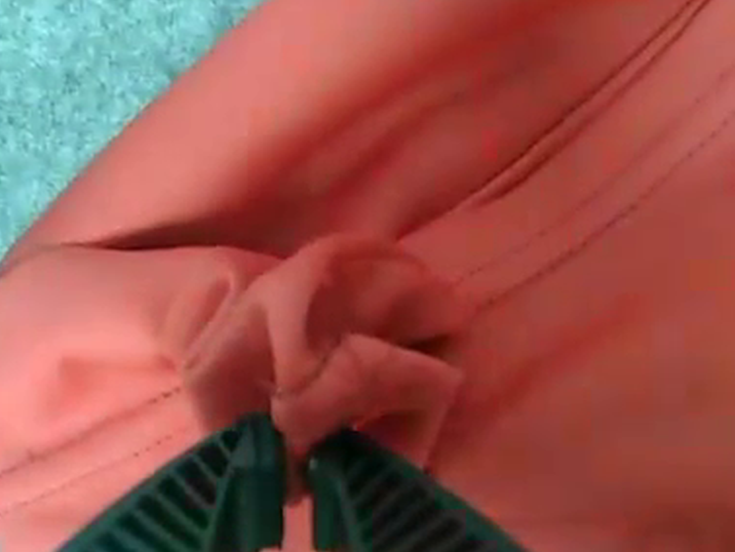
[request] How far does the camera sit from pixel <503, 94> in inches?
[reply] 5.9 inches
[request] How far does the camera sit from pixel <322, 287> in inches?
[reply] 5.4 inches
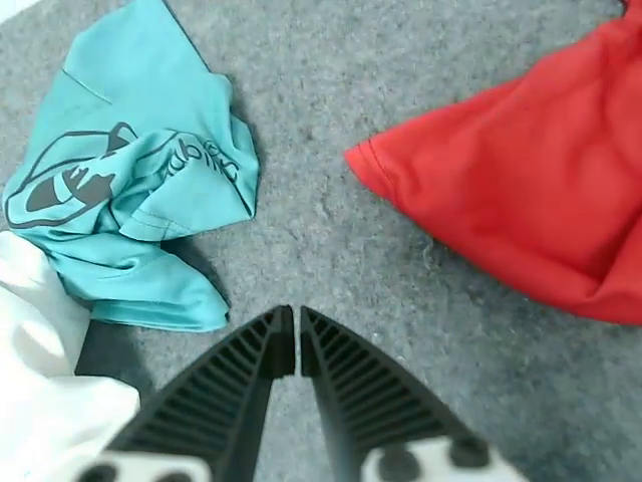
[request] How far does the camera sit from pixel <466, 52> in inches?
[reply] 10.0 inches
[request] How far does the camera sit from pixel <396, 24> in inches?
[reply] 10.2 inches
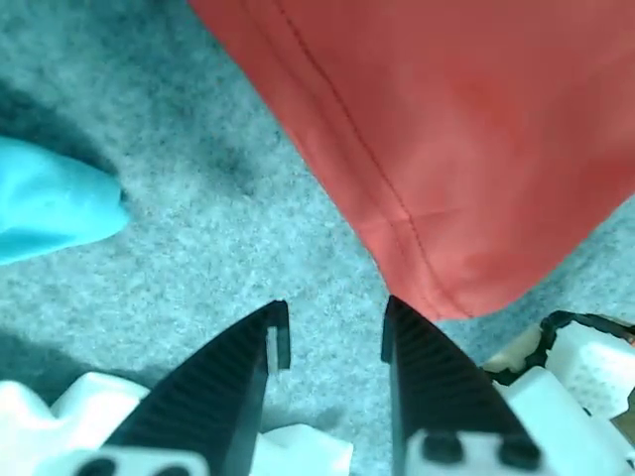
[request] How far does the camera sit from pixel <167, 163> in inches?
[reply] 4.9 inches
[request] How far does the camera sit from pixel <375, 299> in inches?
[reply] 7.2 inches
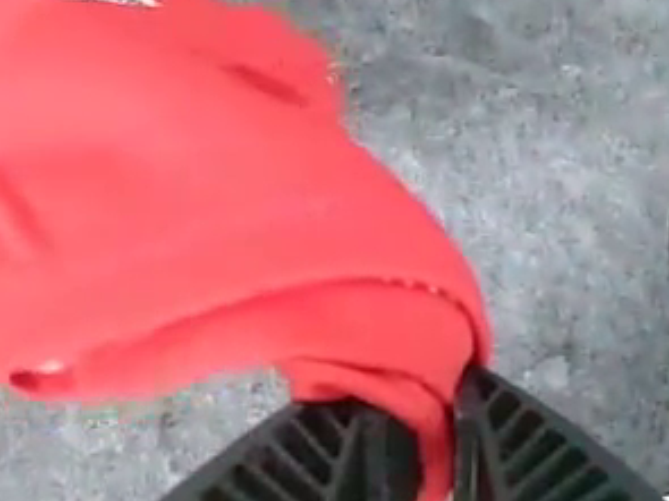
[request] How far does the camera sit from pixel <606, 318> in inches?
[reply] 11.2 inches
[request] How far does the camera sit from pixel <334, 304> in inches?
[reply] 5.1 inches
